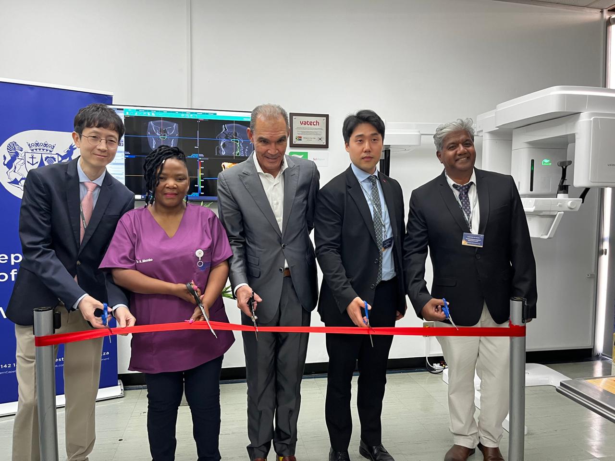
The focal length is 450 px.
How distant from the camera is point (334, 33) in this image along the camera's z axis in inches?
138

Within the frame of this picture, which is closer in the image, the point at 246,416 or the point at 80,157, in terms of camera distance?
the point at 80,157

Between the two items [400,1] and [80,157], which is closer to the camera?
[80,157]

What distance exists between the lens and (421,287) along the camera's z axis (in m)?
2.13

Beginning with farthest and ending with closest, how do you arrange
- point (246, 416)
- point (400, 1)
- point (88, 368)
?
point (400, 1)
point (246, 416)
point (88, 368)

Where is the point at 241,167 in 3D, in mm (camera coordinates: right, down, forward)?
(-315, -299, 2152)

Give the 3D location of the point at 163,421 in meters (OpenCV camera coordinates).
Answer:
(-0.59, 0.78, 1.84)

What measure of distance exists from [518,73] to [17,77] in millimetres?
3851

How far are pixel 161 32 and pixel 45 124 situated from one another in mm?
1063

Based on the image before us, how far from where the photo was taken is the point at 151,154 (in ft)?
6.12

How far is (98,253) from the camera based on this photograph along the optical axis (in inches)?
79.0

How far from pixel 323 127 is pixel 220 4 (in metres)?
1.17

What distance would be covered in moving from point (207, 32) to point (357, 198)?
6.63ft

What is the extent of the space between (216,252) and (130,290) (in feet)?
1.24

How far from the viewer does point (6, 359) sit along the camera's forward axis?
9.34ft

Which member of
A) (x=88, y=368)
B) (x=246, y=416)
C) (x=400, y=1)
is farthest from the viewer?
(x=400, y=1)

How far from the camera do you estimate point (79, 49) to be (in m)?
3.17

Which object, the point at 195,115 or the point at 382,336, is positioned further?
the point at 195,115

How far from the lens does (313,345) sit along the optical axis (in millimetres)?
3602

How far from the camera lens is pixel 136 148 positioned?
3.18 metres

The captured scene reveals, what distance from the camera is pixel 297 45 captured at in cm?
346

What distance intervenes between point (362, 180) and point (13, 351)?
2.45 meters

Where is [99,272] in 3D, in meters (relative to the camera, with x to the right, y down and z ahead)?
(-0.93, 0.19, 2.02)
